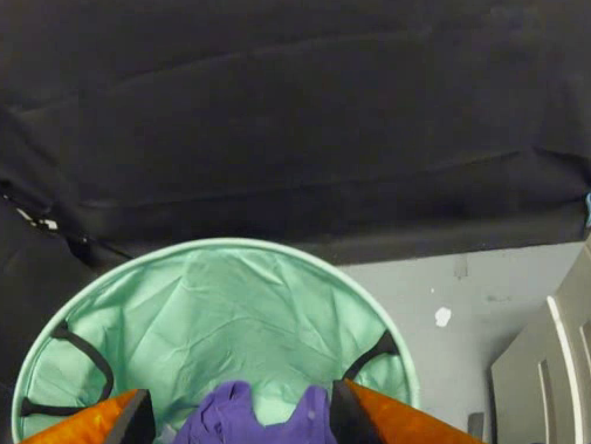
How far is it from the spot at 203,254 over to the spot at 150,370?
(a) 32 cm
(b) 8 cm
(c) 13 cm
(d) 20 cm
d
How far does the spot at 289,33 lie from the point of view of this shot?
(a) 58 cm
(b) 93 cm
a
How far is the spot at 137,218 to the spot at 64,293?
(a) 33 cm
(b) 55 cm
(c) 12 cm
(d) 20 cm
a
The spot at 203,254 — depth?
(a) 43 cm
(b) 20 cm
a
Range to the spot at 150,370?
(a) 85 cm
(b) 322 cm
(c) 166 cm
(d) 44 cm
d
